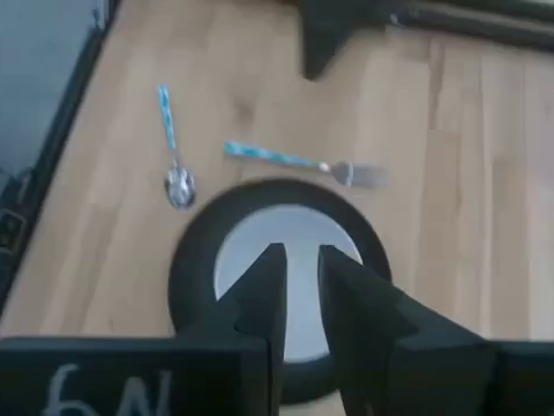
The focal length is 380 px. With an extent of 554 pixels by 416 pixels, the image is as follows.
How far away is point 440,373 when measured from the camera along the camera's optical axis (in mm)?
48

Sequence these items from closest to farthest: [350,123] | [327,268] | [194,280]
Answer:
[327,268]
[194,280]
[350,123]

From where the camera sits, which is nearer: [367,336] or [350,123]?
[367,336]

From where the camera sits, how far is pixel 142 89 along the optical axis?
51.3cm

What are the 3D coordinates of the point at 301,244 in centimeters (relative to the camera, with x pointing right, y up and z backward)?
(2.7, -4.0, -41.3)

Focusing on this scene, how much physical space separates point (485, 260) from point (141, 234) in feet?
1.424

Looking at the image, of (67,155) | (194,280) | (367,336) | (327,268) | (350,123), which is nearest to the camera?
(367,336)

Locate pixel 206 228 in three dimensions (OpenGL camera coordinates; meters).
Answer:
(-0.081, -0.023, -0.424)

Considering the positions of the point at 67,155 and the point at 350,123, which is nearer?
the point at 67,155

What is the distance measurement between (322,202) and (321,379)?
0.619ft

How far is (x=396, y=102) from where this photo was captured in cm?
54.7

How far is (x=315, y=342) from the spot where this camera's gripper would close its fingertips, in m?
0.296

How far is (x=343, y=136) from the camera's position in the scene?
52.0 centimetres

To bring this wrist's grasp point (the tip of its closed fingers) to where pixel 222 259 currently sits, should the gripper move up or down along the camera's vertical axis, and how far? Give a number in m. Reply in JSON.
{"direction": "down", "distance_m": 0.034}

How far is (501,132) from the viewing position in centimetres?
54.8

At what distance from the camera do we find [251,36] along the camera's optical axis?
1.828ft

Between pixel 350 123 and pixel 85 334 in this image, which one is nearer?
pixel 85 334

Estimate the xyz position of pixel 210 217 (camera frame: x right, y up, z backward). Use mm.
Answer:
(-77, -11, -429)

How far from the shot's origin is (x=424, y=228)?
19.35 inches

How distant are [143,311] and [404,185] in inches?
14.40

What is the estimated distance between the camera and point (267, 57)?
548mm

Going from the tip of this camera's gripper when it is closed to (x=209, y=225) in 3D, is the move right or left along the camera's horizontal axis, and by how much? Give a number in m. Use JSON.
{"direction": "left", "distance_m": 0.083}

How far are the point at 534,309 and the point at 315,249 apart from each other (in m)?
0.295

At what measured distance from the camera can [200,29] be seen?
552 mm

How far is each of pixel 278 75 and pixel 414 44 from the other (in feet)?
0.727

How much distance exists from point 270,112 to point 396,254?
0.828 ft

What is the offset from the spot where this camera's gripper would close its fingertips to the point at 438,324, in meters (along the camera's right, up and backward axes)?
(0.023, -0.002, 0.043)
